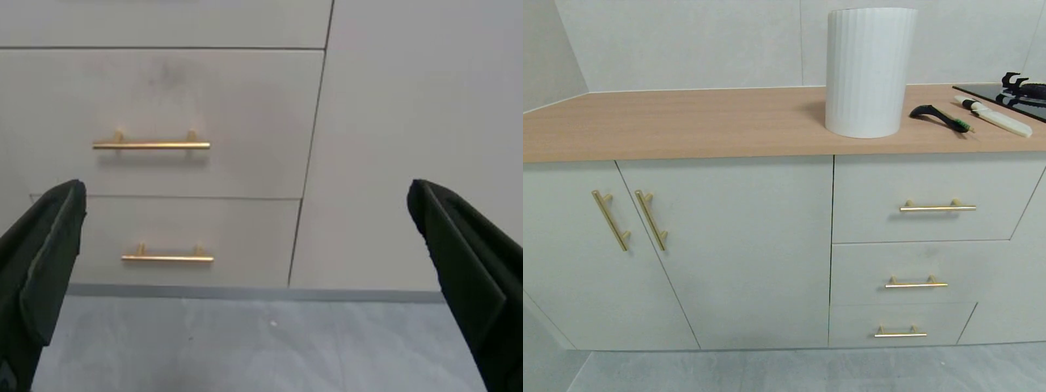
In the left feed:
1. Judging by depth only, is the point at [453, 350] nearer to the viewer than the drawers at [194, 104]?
Nope.
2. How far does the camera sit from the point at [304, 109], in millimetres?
~518 mm.
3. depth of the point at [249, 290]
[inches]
~33.6 in.
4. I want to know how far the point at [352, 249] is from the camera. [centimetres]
~69.2 cm.
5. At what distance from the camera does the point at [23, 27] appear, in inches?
~17.2 in.
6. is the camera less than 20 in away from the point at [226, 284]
Nope.
